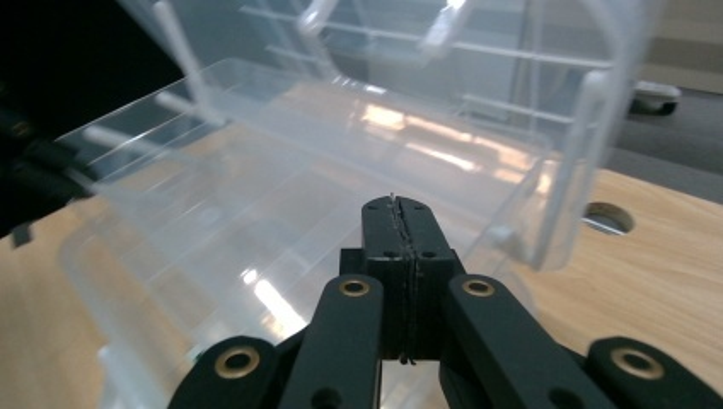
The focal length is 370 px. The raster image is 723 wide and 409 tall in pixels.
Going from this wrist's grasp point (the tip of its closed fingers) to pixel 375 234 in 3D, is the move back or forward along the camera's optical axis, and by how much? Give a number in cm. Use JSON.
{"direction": "back", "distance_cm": 1.8}

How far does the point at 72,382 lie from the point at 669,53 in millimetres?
1533

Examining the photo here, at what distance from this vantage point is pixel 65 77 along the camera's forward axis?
0.61m

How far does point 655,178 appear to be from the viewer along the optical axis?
128.8 centimetres

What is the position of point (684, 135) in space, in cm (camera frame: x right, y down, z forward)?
(127.1, -26.9, 144.5)

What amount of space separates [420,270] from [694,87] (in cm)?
147.3

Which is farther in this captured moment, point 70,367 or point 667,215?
point 667,215

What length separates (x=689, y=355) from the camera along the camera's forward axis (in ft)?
0.90

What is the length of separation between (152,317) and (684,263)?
19.39 inches

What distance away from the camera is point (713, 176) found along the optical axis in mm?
1261

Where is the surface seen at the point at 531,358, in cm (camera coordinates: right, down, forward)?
(2.5, 2.3, 5.5)

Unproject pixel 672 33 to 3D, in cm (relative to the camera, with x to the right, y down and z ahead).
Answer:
(90.6, -49.7, 107.1)

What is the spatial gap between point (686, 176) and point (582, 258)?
1.31 metres

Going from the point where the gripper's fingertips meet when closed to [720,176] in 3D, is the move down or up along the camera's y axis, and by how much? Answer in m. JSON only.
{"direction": "up", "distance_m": 0.101}

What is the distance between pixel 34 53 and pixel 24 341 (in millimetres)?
470

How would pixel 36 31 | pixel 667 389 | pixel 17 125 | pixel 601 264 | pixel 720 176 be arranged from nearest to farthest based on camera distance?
pixel 667 389 < pixel 17 125 < pixel 601 264 < pixel 36 31 < pixel 720 176

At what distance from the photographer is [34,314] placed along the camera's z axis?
0.37 metres

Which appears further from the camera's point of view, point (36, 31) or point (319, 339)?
point (36, 31)

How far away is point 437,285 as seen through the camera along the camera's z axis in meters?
0.08

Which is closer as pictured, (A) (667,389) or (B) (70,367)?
(A) (667,389)

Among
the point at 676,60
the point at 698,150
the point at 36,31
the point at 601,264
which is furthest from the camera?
the point at 698,150

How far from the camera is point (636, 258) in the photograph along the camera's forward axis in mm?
344

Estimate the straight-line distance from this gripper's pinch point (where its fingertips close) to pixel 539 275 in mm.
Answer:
285

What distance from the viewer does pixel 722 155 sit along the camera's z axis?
133.3cm

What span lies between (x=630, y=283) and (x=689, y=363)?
0.07m

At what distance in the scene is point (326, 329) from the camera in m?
0.06

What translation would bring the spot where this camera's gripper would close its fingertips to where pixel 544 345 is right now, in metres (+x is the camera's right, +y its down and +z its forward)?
(0.020, 0.016, -0.054)
